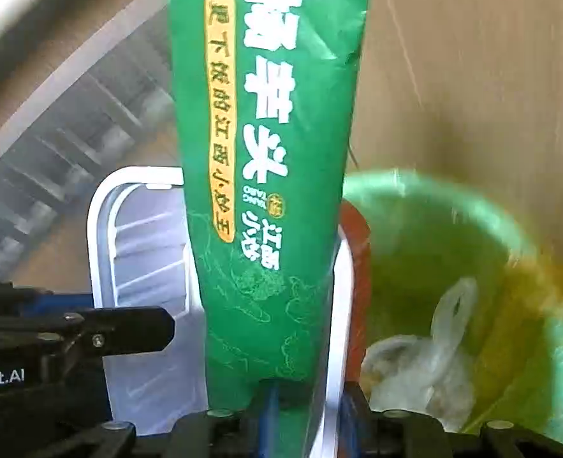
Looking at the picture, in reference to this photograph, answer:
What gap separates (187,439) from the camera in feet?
0.266

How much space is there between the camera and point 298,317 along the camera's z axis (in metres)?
0.113

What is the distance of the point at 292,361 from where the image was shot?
115mm

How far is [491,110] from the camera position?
0.214m

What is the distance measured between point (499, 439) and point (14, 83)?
0.273m

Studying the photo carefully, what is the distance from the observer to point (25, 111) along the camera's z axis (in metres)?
0.244

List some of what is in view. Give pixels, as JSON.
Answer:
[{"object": "green packet", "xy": [275, 134]}, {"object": "green liner", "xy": [434, 236]}, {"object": "crumpled white bag", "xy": [421, 357]}]

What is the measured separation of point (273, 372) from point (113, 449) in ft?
0.169

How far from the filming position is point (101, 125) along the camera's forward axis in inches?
10.81

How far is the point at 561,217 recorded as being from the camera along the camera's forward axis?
21.4 centimetres

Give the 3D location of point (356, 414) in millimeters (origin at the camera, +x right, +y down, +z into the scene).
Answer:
(17, 42, 100)

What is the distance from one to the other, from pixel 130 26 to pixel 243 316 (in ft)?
0.647

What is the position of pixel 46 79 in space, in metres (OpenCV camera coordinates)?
(-0.133, -0.087, 0.237)

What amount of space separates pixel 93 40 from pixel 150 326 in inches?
6.48

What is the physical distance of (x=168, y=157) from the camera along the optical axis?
0.312 m
